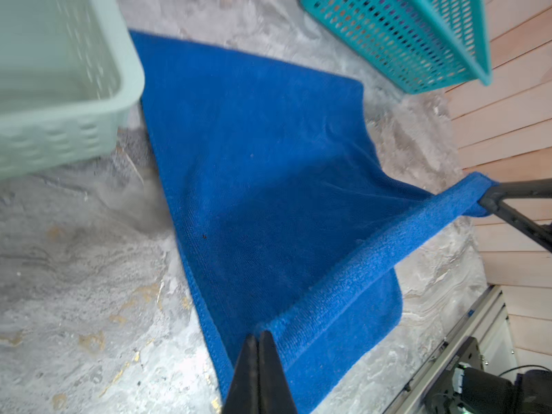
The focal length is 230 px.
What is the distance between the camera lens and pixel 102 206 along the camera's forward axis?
16.1 centimetres

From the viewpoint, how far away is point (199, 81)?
8.49 inches

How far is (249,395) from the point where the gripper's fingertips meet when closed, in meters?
0.031

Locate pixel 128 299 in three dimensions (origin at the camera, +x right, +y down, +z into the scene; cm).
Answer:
(-11.0, 6.4, 16.2)

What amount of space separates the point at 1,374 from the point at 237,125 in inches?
9.26

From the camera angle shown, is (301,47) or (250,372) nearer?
(250,372)

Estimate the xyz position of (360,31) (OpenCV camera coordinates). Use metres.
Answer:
(0.114, -0.225, 0.336)

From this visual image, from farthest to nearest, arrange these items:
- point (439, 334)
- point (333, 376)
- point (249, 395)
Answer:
point (439, 334), point (333, 376), point (249, 395)

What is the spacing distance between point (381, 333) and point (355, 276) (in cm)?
23.4

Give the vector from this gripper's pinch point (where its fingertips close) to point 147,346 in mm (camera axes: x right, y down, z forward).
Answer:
(-89, 45, 72)

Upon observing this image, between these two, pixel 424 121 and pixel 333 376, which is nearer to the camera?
pixel 333 376

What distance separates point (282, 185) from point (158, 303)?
0.504 ft

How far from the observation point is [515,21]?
528mm

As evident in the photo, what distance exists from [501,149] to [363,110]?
42.4 cm

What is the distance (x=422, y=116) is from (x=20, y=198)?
595 mm

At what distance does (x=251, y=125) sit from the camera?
9.51 inches

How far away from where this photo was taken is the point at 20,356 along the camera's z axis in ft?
0.413

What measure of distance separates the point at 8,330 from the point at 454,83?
0.589 m

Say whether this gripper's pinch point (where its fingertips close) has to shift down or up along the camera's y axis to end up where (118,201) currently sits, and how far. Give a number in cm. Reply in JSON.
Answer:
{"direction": "up", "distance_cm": 5.7}

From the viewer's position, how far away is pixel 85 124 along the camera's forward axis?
11.1 centimetres

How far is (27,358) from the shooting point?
5.01 inches

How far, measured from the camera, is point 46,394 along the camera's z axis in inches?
5.11

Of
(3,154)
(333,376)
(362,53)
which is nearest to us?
(3,154)

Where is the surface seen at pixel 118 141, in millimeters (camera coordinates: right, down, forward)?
(-123, -48, 173)

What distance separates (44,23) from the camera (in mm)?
155

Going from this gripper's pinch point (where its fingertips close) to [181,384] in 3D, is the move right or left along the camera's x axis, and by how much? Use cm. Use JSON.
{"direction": "left", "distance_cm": 6.6}

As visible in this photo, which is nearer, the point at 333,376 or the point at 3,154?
the point at 3,154
